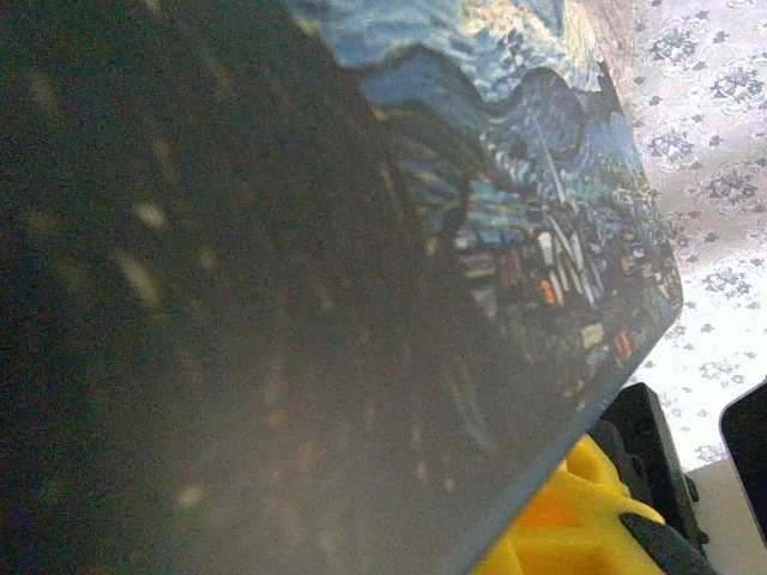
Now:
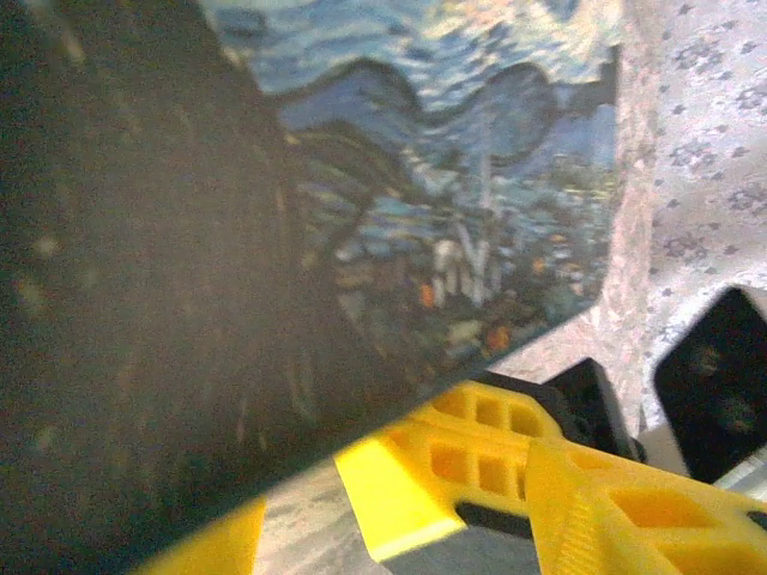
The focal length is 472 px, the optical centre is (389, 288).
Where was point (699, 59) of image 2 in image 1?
[673, 50]
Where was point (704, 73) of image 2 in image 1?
[678, 63]
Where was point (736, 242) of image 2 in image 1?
[716, 230]
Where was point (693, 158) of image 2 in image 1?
[671, 148]
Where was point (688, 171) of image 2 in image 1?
[667, 161]
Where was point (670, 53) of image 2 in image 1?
[644, 45]
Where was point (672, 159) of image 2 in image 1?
[651, 150]
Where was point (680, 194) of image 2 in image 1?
[659, 184]
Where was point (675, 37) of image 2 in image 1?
[648, 29]
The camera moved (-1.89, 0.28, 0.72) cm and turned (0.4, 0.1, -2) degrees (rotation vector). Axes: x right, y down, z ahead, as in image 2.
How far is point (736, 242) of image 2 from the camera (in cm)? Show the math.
Same point in image 1: (716, 230)
Lens distortion: small
Corrected for the turn = (716, 230) rotated by (-0.4, -0.1, 2) degrees = (716, 245)
Shift in x = 716 - 736 = -20 px
Pixels from centre = 716 - 389 = 327 px
Depth = (focal length * move right - pixels from centre * move ahead) / shift = (472 * (-1.89) - 327 * 0.72) / (-20) = (-892.08 - 235.44) / (-20) = -1127.52 / (-20) = 56.4 cm
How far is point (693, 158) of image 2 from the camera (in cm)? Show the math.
Same point in image 1: (671, 148)
Lens distortion: small
Corrected for the turn = (671, 148) rotated by (-0.4, -0.1, 2) degrees = (674, 162)
Shift in x = 674 - 693 = -19 px
Pixels from centre = 674 - 389 = 285 px
Depth = (focal length * move right - pixels from centre * move ahead) / shift = (472 * (-1.89) - 285 * 0.72) / (-19) = (-892.08 - 205.2) / (-19) = -1097.28 / (-19) = 57.8 cm
